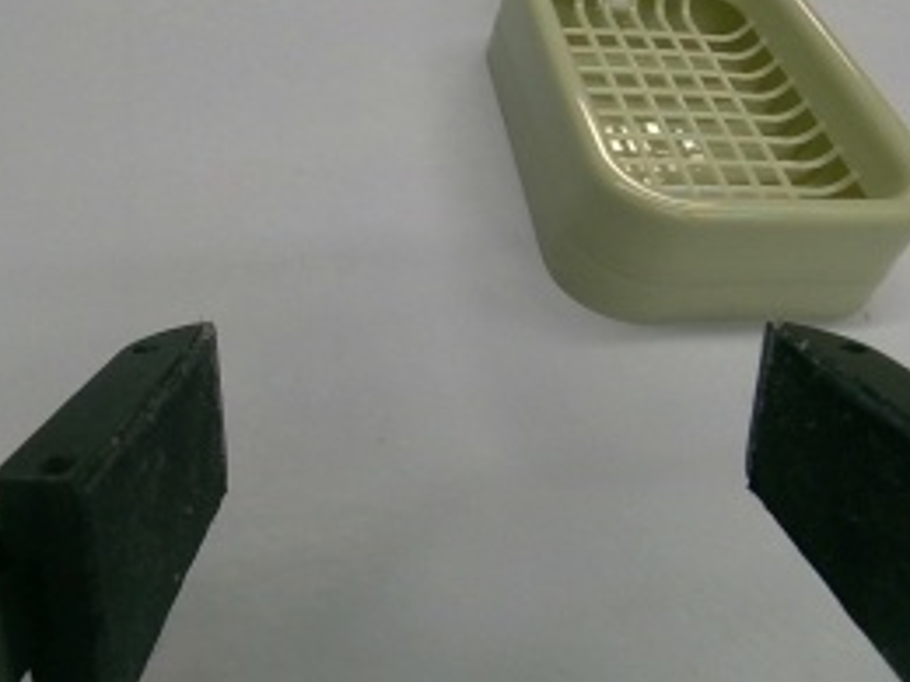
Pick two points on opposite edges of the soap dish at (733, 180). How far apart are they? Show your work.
Real size ≈ 9.7 cm
Edges: (509, 129), (908, 129)
Size in pixels = 908 - 509 = 399 px
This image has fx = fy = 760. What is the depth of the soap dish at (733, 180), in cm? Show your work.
Depth = focal length * real size / size in pixels = 760 * 9.7 / 399 = 18.5 cm
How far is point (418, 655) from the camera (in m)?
0.13
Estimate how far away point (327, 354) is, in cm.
16.5
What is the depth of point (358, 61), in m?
0.23
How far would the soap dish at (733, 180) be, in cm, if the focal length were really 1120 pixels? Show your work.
Depth = focal length * real size / size in pixels = 1120 * 9.7 / 399 = 27.2 cm
